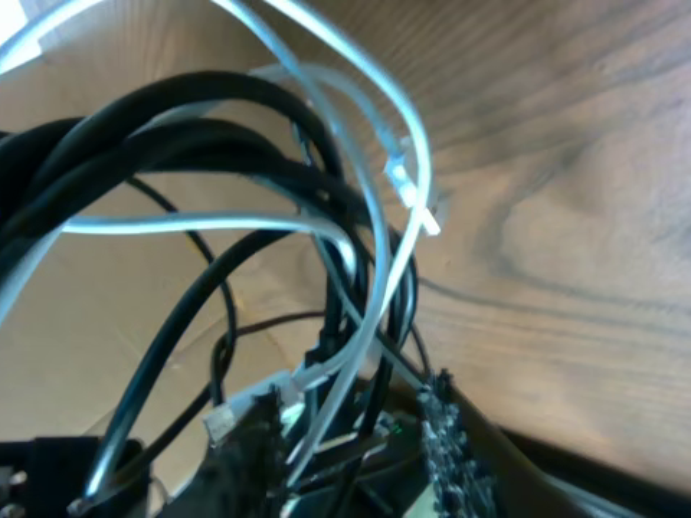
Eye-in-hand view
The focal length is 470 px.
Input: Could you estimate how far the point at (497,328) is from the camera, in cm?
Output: It's roughly 27.4 cm from the lens.
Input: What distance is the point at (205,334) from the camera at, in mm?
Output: The point at (205,334) sits about 933 mm away.
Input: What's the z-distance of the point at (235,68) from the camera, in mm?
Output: Close to 302 mm.
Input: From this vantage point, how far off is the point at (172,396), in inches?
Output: Roughly 35.3 in.
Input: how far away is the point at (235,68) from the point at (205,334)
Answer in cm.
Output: 71.9 cm
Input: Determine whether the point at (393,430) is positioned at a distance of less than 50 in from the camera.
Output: yes
